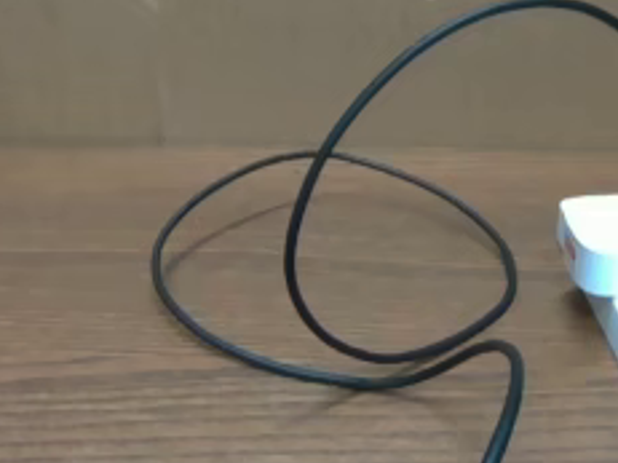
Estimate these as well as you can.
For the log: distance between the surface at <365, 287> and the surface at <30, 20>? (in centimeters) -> 32.5
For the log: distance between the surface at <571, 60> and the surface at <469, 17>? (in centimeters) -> 25.2
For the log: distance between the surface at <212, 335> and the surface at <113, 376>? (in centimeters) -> 5.2
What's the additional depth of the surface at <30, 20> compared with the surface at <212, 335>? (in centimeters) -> 18.0
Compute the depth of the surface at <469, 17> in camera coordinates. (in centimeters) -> 35.8
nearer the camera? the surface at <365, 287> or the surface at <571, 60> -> surface at <365, 287>
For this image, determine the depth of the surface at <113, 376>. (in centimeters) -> 40.9
